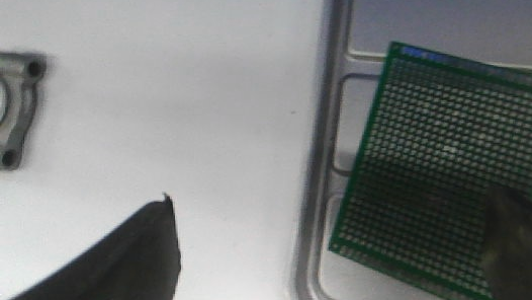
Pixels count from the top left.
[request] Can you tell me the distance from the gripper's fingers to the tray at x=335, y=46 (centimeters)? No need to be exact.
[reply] The gap is 9 centimeters.
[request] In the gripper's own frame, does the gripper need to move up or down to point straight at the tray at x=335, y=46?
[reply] The gripper should go up.
